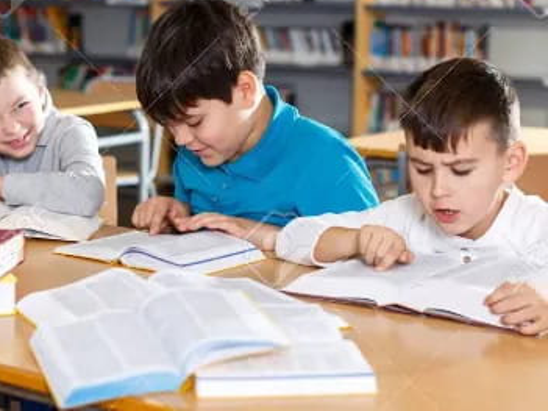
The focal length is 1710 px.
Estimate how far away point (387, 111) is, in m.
6.262
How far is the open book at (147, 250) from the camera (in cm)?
221.0
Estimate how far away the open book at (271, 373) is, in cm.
171.3
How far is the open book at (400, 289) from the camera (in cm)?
199.4
